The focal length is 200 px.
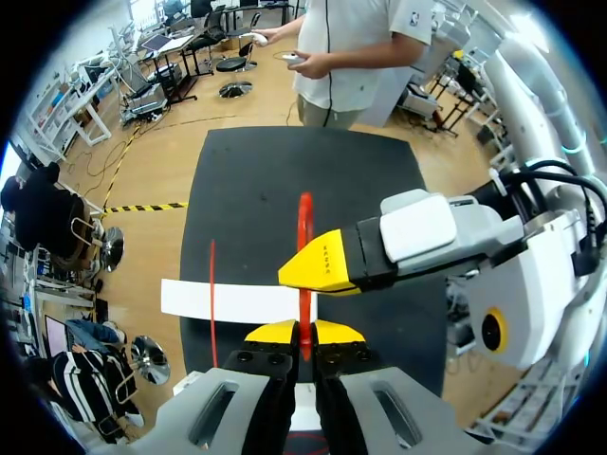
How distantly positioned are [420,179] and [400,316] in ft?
1.39

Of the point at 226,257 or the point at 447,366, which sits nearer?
the point at 226,257

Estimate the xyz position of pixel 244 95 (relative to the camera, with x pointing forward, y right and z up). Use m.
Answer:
(1.659, -0.668, 1.457)

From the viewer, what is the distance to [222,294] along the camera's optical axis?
0.971 ft

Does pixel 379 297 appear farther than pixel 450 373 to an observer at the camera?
No

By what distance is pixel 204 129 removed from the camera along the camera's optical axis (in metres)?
1.46

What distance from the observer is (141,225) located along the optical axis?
1.14 meters

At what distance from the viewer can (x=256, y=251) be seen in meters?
0.43

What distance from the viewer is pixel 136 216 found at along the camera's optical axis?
1.15 m

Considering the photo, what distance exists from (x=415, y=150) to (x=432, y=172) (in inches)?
11.29

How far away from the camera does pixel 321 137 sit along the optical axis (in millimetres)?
555

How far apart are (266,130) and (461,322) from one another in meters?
1.42

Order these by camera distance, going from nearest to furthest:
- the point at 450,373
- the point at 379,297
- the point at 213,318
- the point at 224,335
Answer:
1. the point at 213,318
2. the point at 224,335
3. the point at 379,297
4. the point at 450,373

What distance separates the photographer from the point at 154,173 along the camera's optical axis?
127.4 cm

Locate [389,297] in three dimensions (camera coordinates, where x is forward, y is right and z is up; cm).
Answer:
(43.7, 19.4, -15.1)

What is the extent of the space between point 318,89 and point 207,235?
0.56 metres

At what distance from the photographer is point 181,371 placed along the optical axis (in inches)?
35.55

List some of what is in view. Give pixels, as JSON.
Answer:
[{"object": "red tape", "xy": [304, 222]}]
